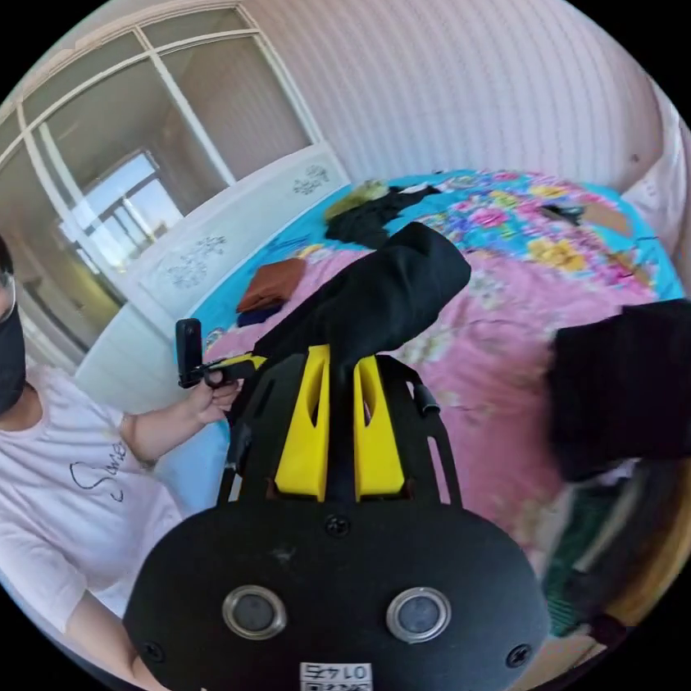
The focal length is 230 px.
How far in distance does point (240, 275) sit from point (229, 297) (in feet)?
0.695

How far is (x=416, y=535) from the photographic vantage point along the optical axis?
4.1cm

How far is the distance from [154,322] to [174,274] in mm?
319

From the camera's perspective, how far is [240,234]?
1.363 metres

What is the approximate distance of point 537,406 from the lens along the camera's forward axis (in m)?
0.370

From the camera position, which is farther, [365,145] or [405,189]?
[365,145]

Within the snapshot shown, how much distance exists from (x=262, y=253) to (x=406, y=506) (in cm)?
166.6

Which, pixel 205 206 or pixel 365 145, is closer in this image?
pixel 205 206

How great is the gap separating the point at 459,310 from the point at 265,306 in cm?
73.8

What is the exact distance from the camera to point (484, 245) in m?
0.728

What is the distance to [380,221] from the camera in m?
1.105

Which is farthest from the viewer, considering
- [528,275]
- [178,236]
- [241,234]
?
[241,234]

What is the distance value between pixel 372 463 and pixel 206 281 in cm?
158.1

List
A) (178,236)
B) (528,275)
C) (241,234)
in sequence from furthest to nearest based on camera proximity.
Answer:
(241,234) > (178,236) > (528,275)

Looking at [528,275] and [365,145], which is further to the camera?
[365,145]

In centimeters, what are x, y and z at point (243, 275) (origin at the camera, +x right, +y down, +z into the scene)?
(-64.9, -44.3, 133.6)

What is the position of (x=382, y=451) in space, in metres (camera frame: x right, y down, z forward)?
(0.012, 0.033, 0.067)

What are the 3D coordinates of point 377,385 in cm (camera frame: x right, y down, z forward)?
(1.3, 1.6, 9.1)

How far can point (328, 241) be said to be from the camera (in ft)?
3.907

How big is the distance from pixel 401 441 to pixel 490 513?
0.422 metres

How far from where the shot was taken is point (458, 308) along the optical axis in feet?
1.933

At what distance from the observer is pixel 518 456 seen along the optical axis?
33.2 cm

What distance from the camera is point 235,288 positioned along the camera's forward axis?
1.270 m
